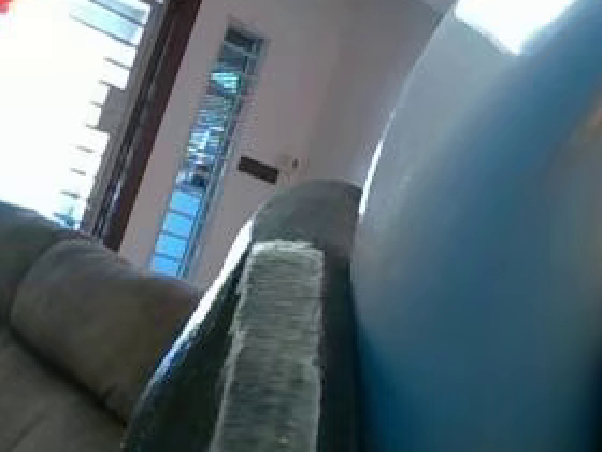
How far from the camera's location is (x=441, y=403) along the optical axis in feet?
0.22

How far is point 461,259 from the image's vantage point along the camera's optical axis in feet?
0.20

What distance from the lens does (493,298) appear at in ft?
0.20

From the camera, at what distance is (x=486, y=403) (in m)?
0.07

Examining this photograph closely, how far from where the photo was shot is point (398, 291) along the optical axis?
0.214 ft

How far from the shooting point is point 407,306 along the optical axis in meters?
0.07

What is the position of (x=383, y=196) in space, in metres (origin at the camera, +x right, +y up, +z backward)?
(0.006, 0.002, -0.067)

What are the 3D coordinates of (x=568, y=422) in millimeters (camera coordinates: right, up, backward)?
(21, -15, -67)

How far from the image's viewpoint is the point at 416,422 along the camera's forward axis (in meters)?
0.07

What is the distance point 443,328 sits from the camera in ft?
0.21

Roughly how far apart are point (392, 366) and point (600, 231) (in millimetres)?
19

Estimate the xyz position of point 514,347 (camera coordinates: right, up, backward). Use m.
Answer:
(0.016, -0.009, -0.063)

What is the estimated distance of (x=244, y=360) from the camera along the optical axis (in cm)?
6.3
